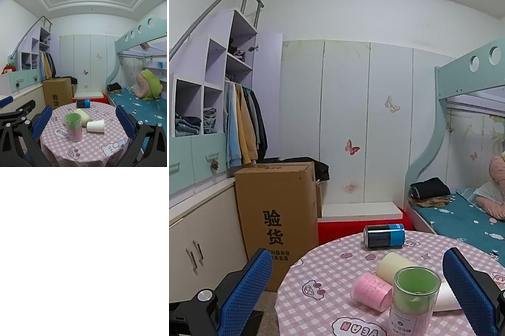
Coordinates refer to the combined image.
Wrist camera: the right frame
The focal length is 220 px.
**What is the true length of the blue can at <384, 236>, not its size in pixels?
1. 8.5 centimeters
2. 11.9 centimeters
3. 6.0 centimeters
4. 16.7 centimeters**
2. 11.9 centimeters

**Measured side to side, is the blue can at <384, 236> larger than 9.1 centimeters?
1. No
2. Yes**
1. No

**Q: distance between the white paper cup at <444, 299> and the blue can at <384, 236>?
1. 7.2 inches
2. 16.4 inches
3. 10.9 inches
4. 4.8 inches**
3. 10.9 inches

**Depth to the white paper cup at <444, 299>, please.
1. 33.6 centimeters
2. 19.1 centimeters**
1. 33.6 centimeters

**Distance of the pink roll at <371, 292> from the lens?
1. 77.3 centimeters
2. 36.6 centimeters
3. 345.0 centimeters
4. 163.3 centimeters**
2. 36.6 centimeters

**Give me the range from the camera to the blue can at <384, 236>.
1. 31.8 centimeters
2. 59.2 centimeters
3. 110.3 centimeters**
2. 59.2 centimeters

